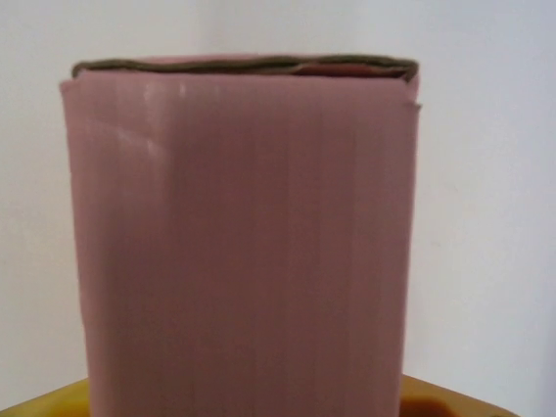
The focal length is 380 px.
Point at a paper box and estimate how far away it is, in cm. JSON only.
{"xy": [243, 264], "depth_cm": 4.8}
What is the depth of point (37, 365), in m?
0.139
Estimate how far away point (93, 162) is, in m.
0.045
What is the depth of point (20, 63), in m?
0.119
